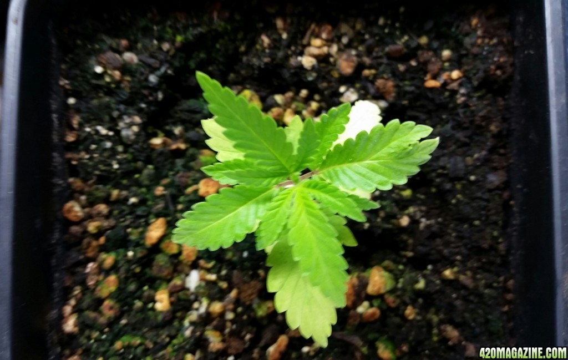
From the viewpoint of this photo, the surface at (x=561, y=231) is 11.6 centimeters away.
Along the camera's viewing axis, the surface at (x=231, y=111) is 9.7 centimeters out.
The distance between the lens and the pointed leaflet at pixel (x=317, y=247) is 10.1 centimeters.
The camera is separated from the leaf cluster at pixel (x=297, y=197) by 10.8 centimeters.
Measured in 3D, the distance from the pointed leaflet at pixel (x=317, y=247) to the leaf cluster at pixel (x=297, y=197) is 1.2 centimeters.
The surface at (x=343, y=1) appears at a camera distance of 14.2 centimeters.
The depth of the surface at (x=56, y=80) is 13.0 centimeters.
